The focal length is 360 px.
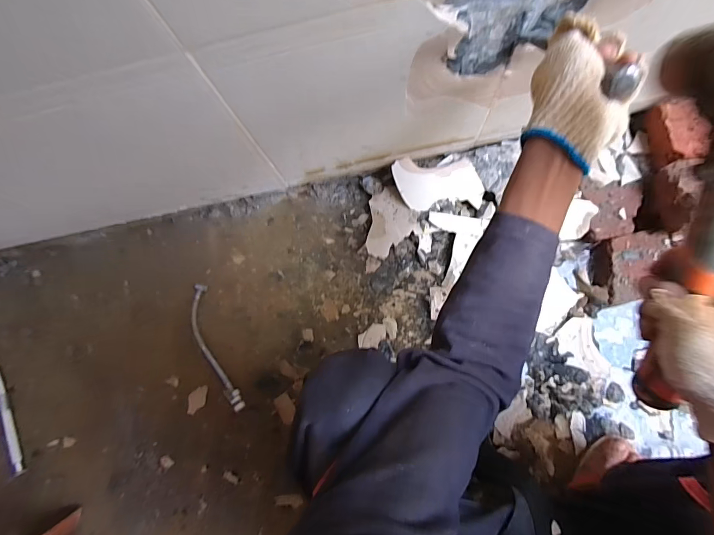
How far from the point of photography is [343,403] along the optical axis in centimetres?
29.1

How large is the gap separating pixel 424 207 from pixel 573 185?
342 mm

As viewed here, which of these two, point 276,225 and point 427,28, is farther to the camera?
point 276,225

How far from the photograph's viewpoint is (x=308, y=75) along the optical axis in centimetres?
38.0

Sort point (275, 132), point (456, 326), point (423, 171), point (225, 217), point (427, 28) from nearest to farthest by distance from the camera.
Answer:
point (456, 326), point (427, 28), point (275, 132), point (423, 171), point (225, 217)

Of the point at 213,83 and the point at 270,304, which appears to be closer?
the point at 213,83

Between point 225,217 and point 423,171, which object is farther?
point 225,217

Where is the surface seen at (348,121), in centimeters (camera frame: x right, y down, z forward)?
(-1.2, -19.5, 48.3)

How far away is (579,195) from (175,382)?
0.761 metres

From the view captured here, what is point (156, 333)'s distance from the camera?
66.3 cm

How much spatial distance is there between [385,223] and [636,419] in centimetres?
51.1

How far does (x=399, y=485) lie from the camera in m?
0.229

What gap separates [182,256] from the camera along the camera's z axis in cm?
69.1

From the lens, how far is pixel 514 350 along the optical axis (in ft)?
1.032

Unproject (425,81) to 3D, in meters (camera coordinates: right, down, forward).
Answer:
(0.082, -0.222, 0.434)

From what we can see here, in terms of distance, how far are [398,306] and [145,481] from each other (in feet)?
1.707

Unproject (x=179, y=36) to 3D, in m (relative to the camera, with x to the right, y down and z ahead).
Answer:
(-0.152, -0.199, 0.312)

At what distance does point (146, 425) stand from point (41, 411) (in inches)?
7.76

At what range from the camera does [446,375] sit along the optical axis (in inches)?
11.69

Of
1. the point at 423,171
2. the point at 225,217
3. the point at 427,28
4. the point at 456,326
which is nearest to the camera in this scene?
the point at 456,326

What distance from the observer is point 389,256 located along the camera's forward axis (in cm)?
65.7

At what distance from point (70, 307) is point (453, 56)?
76.0 centimetres

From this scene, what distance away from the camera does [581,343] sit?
596 mm
